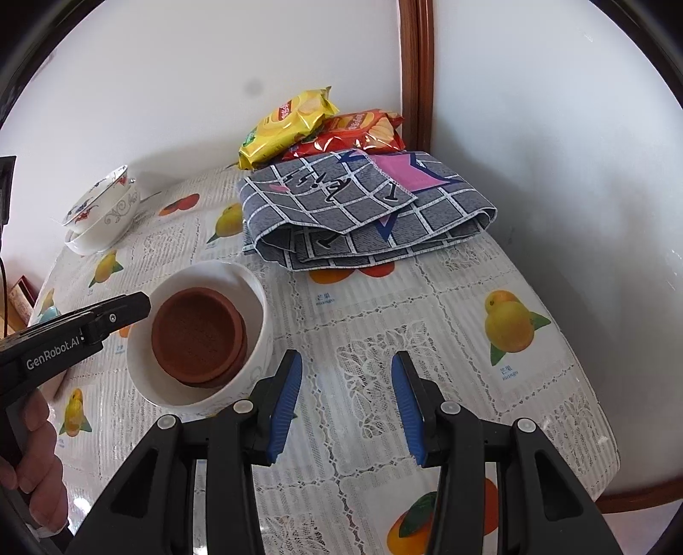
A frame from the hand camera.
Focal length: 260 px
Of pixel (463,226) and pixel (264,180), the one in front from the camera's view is pixel (463,226).
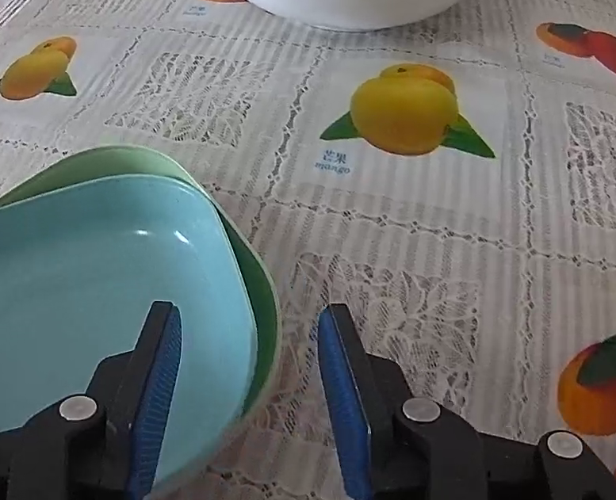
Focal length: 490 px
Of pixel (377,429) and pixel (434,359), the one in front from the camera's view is pixel (377,429).
